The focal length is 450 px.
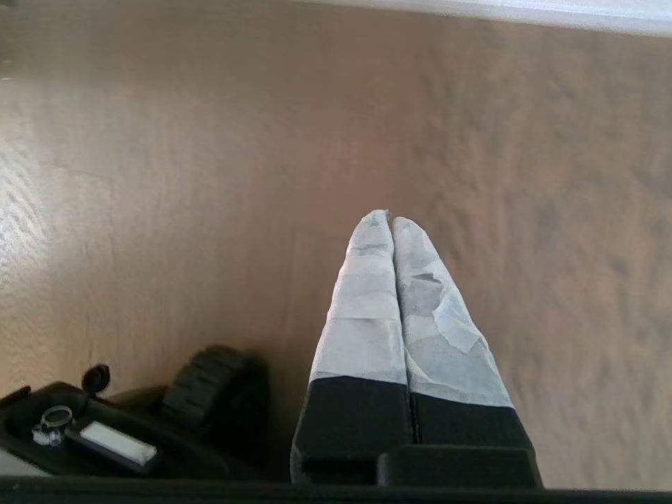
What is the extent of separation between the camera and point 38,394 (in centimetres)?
41.8

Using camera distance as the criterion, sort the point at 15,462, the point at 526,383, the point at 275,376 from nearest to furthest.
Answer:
the point at 15,462, the point at 526,383, the point at 275,376

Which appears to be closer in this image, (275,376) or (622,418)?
(622,418)

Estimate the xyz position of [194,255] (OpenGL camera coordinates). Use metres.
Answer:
(-0.172, -0.004, -0.553)

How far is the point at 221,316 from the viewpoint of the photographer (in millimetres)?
563

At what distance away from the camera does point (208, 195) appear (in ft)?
1.703

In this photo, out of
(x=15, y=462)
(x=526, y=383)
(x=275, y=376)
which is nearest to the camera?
(x=15, y=462)

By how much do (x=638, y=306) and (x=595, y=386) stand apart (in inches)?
3.40

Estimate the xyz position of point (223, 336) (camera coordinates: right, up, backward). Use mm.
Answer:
(-141, -106, -570)

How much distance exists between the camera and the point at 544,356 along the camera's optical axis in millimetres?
419

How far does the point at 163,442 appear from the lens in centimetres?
37.9

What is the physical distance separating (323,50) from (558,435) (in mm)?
436

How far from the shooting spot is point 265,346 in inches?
21.59

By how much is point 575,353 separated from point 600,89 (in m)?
0.230

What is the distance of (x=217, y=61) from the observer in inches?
18.37

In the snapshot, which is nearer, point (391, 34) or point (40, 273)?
point (391, 34)

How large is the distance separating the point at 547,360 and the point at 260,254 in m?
0.316

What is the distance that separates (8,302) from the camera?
0.735 m

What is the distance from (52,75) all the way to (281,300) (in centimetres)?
39.9

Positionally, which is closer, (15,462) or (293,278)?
(15,462)

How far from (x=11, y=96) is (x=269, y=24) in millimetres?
398

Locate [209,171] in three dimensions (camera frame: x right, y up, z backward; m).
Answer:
(-0.141, 0.091, -0.509)

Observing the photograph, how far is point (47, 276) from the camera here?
67.6 cm
